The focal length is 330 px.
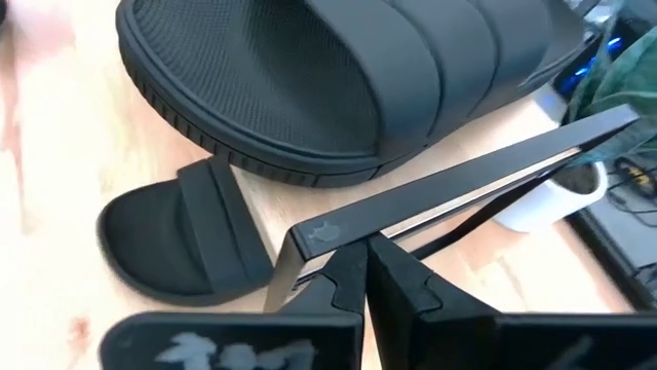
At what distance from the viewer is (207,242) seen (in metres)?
0.225

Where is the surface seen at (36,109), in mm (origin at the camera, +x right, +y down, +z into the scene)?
(-255, -66, 285)

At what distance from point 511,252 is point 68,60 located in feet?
1.569

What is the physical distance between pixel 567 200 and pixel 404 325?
287 mm

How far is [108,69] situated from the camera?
328 millimetres

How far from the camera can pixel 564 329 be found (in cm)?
3.4

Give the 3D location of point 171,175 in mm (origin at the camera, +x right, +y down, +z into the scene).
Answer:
(-137, -9, 286)

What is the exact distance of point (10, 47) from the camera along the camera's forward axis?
1.018 feet

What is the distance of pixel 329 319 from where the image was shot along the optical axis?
0.034 meters

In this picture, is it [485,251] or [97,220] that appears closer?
[97,220]

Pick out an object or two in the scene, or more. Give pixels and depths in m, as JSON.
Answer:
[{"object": "white pot", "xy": [570, 195], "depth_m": 0.277}]

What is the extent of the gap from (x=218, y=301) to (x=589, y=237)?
0.382 meters

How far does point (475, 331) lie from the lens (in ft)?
0.128

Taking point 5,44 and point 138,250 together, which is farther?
point 5,44

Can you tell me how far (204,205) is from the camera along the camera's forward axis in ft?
0.772

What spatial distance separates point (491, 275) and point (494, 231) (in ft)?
0.162

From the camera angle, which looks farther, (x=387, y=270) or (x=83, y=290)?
(x=83, y=290)

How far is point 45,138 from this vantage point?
0.274 meters
